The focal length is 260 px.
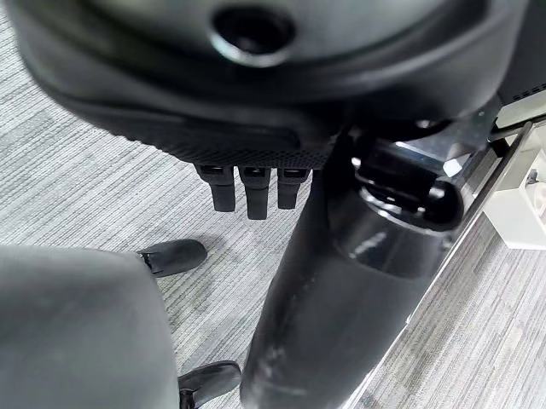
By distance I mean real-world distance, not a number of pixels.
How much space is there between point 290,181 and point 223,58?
0.284ft

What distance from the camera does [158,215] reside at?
56.8 centimetres

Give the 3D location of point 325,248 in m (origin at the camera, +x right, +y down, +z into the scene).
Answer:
(0.010, 0.008, 0.062)

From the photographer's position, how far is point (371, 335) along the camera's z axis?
0.211 ft

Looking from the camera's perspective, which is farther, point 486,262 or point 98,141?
point 486,262

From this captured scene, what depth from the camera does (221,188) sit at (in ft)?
0.465

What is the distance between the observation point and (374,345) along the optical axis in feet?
0.216

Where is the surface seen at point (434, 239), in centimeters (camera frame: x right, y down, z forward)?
(3.2, 0.5, 5.6)

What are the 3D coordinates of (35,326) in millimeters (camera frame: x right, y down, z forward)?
(-146, 65, 149)

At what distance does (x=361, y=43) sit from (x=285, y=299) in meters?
0.061

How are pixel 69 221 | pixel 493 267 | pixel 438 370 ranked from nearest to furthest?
pixel 69 221 → pixel 438 370 → pixel 493 267

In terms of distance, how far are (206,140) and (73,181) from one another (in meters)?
0.615

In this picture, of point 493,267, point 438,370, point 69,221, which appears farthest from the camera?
point 493,267

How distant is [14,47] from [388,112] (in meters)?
0.785

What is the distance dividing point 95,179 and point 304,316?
2.036 feet

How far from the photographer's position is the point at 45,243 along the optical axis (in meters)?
0.502

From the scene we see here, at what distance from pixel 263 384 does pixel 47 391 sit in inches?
5.58

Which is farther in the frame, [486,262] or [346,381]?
[486,262]

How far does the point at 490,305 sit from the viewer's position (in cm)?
87.3

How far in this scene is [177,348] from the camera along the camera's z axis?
1.851 feet

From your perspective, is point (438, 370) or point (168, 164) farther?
point (438, 370)

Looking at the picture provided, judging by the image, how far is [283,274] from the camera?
0.075 metres

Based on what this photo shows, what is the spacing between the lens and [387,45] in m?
0.041
